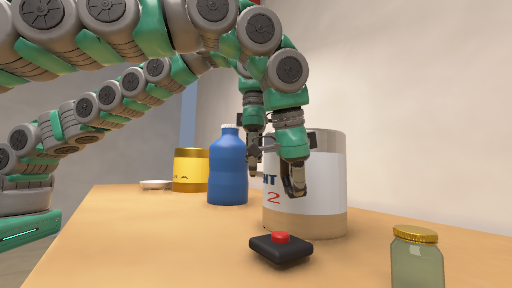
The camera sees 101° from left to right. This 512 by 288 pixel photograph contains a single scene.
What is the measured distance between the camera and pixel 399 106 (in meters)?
0.871

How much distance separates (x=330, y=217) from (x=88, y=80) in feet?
13.766

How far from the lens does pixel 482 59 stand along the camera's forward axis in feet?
2.238

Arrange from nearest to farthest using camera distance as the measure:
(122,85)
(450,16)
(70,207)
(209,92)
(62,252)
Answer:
(62,252) < (122,85) < (450,16) < (209,92) < (70,207)

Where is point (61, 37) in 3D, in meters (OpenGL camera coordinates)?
(-0.253, 0.139, -0.277)

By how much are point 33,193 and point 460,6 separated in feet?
4.944

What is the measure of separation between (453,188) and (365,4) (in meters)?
0.894

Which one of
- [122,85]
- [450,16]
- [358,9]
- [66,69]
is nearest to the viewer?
[66,69]

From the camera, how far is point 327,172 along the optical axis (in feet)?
1.720

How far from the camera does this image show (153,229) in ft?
1.827

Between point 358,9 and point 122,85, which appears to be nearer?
point 122,85

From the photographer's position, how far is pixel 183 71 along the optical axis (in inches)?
20.89

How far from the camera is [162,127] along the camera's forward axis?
394.1 centimetres

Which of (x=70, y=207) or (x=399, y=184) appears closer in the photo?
(x=399, y=184)

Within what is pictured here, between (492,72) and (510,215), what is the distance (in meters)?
0.431

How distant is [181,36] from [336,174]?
0.450m

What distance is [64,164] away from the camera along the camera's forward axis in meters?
3.142

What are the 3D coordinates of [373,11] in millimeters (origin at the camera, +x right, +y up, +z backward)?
(550, 620, -994)

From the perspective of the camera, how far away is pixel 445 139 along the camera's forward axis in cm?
74.3

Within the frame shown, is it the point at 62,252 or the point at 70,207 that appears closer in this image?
the point at 62,252

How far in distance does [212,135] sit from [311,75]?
1.509 metres

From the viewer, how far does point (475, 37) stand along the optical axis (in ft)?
2.295

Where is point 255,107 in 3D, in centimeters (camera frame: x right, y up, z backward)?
(-0.1, 8.2, -47.5)
